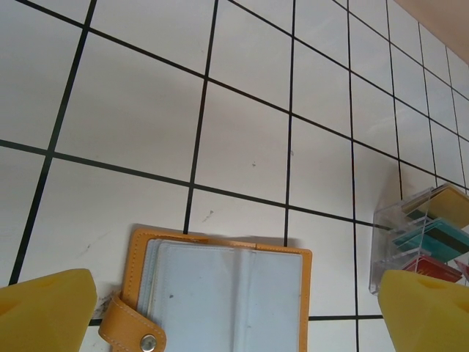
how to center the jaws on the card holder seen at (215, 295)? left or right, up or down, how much Move 0.6 inches left and 4.0 inches down to align with the card holder seen at (215, 295).
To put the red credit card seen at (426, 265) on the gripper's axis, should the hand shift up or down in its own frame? In the tool frame, the vertical direction toward the red credit card seen at (426, 265) is down.
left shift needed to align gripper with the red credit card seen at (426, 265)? No.
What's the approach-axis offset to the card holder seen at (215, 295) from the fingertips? About 3.4 inches, forward only.
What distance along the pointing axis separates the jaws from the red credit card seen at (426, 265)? 6.2 inches forward.
